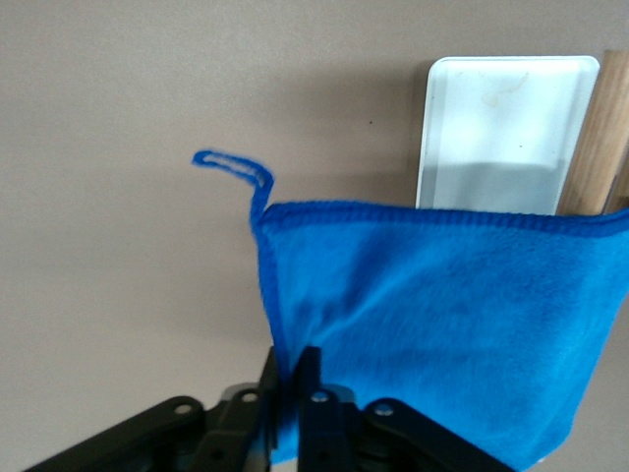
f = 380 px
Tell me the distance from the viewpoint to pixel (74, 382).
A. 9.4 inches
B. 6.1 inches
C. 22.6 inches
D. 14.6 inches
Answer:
D
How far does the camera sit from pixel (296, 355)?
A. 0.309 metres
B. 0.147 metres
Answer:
B
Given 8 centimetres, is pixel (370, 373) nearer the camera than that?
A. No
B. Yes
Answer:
A
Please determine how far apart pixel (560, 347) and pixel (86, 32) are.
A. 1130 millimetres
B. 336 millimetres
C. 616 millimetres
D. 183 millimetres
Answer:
B
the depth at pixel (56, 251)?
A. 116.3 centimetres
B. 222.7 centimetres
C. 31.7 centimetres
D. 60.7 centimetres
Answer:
C
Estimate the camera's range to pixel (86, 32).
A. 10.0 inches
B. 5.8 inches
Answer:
A
